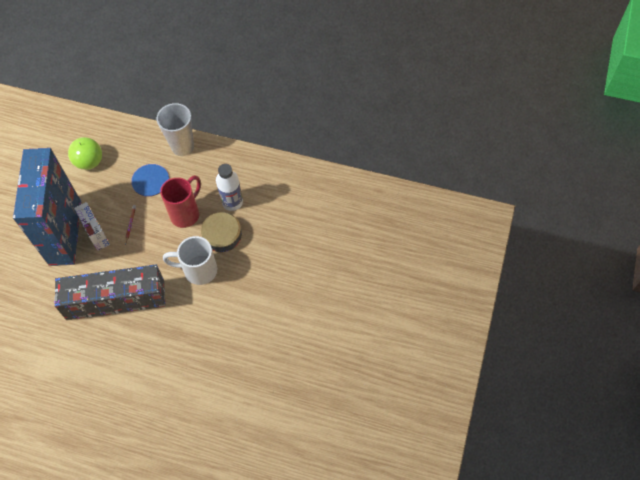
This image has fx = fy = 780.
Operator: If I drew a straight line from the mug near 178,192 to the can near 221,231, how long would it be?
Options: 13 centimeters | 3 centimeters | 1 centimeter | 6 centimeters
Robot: 13 centimeters
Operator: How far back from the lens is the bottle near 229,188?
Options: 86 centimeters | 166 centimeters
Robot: 166 centimeters
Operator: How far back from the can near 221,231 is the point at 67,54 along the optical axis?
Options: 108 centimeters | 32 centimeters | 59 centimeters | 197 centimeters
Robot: 108 centimeters
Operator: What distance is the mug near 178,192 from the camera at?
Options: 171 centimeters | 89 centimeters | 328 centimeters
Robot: 171 centimeters
